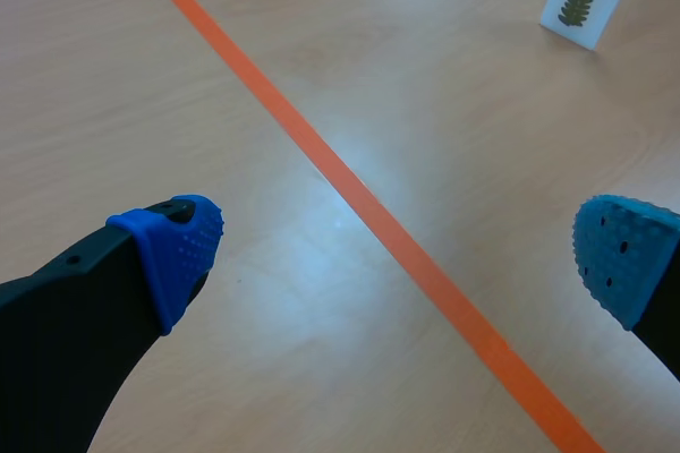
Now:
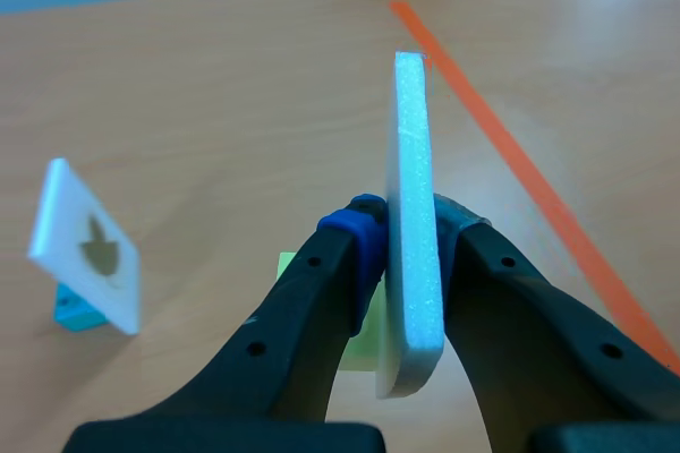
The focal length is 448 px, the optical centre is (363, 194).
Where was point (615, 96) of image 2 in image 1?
[387, 50]
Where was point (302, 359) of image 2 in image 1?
on the gripper
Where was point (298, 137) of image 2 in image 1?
[61, 148]
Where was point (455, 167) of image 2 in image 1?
[237, 147]
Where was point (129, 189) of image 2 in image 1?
out of view
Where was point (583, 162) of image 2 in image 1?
[361, 118]
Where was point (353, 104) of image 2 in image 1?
[122, 101]
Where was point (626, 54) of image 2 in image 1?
[395, 8]
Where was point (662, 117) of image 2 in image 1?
[429, 63]
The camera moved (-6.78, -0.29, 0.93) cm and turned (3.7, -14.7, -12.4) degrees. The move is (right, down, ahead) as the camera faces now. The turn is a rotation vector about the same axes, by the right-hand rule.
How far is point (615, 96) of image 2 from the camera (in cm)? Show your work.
Match in image 1: (387, 50)
Lens distortion: small
Corrected for the turn = (387, 50) rotated by (-3.7, 14.7, 12.4) degrees = (533, 96)
Disparity in x = 533 - 615 = -82 px
Pixels from centre = 533 - 363 = 170 px
Depth = (focal length · move right - pixels from centre · move ahead) / disparity = (448 · (-6.78) - 170 · 0.93) / (-82) = (-3037.44 - 158.1) / (-82) = -3195.54 / (-82) = 39.0 cm
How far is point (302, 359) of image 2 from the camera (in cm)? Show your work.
Match in image 1: it moves with the camera, so can't triangulate
Depth ≈ 7.1 cm
